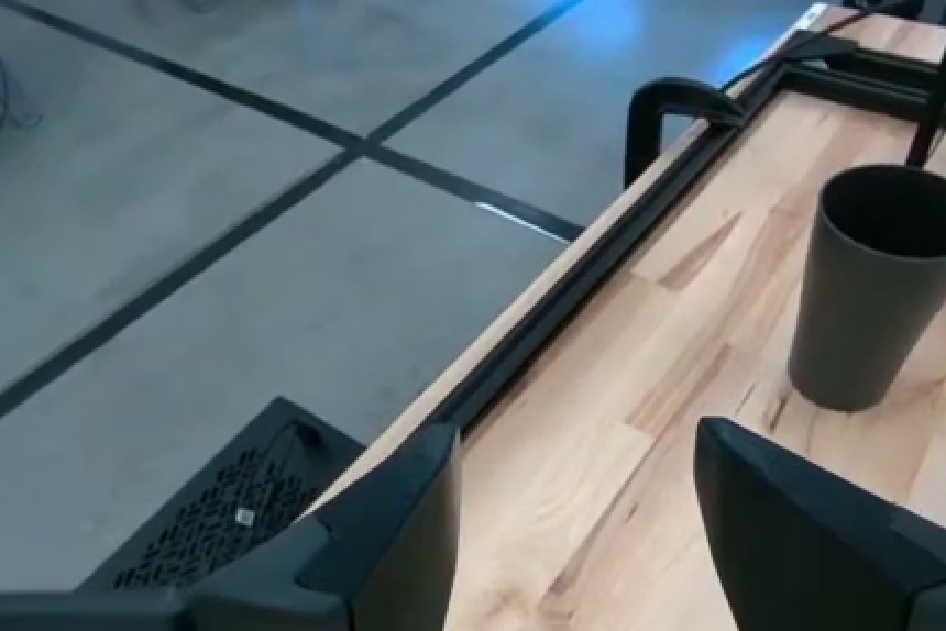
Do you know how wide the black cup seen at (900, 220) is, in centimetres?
6.8 centimetres wide.
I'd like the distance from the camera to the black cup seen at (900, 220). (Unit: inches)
Estimated at 15.4 inches.
